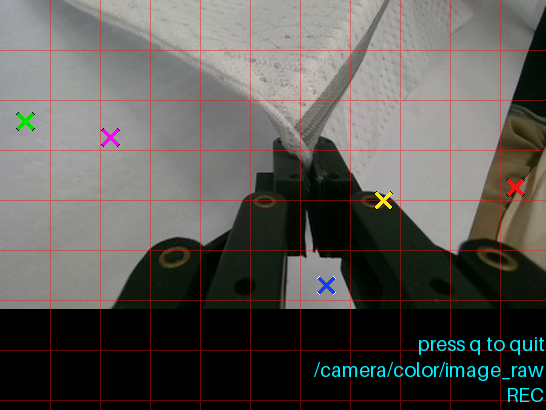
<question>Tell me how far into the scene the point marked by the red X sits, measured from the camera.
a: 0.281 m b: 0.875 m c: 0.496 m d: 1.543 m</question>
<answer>a</answer>
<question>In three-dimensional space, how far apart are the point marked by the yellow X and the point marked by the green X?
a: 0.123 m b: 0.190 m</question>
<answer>a</answer>
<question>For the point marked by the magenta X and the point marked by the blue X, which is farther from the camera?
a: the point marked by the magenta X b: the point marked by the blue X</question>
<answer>b</answer>
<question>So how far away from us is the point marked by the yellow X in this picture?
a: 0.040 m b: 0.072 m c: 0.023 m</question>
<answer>b</answer>
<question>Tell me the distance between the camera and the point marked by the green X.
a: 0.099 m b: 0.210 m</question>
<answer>a</answer>
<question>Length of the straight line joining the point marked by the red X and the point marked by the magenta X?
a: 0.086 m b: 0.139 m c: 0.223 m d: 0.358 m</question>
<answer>d</answer>
